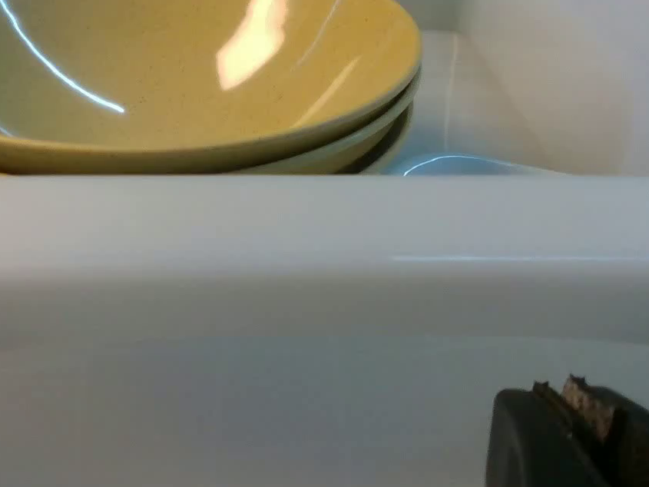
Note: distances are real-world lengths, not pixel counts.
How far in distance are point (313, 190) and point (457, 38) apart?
1.638 feet

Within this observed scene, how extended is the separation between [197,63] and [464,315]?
296 millimetres

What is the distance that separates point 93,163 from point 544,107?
328 mm

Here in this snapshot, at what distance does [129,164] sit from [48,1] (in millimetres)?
194

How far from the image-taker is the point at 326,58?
14.06 inches

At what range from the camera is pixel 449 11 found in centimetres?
58.6

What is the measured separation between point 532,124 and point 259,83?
0.192 metres

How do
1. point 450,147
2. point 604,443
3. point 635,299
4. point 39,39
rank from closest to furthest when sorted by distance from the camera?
point 604,443
point 635,299
point 39,39
point 450,147

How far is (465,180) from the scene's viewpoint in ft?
0.428

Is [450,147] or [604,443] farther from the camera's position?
[450,147]

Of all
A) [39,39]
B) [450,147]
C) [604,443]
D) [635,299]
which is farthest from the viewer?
[450,147]

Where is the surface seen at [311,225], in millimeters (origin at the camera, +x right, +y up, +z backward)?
(-2, 3, -116)

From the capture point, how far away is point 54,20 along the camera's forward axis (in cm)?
34.6

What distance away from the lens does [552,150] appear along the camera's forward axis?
1.422 ft

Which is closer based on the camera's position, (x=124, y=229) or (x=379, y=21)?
(x=124, y=229)

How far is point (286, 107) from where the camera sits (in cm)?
36.2

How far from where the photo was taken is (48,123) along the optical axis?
13.08 inches

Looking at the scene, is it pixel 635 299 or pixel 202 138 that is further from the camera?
pixel 202 138

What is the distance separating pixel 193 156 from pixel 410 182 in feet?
0.290

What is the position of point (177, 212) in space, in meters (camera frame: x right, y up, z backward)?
(-0.025, 0.005, -0.117)

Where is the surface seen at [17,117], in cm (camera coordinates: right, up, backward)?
(-14.2, 5.8, -31.8)

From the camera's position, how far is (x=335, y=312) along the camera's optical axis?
0.114m

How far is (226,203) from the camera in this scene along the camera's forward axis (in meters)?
0.120
